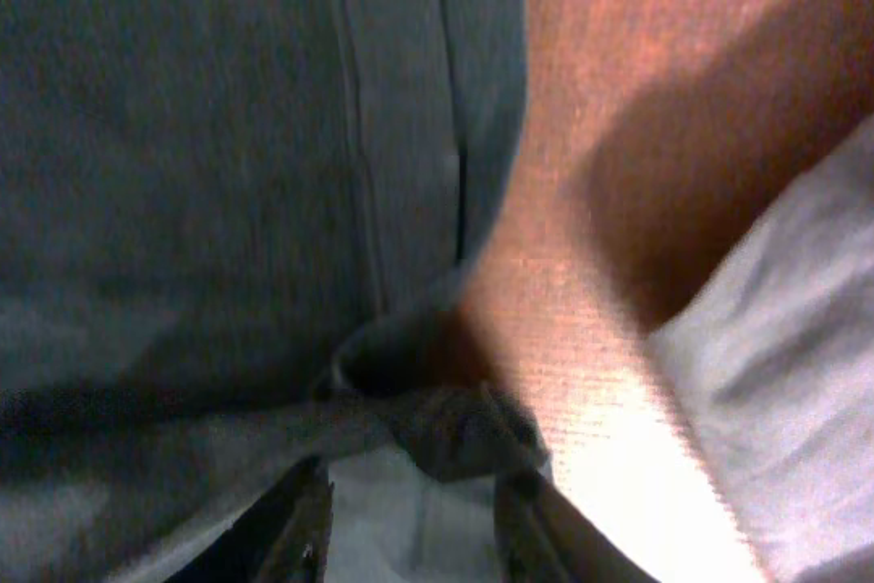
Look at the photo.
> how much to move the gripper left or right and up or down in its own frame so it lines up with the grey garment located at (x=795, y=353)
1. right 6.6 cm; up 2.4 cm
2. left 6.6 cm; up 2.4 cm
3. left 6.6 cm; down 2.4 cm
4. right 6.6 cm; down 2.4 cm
1. right 6.6 cm; up 2.4 cm
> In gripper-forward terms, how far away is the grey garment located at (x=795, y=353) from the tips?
0.5 cm
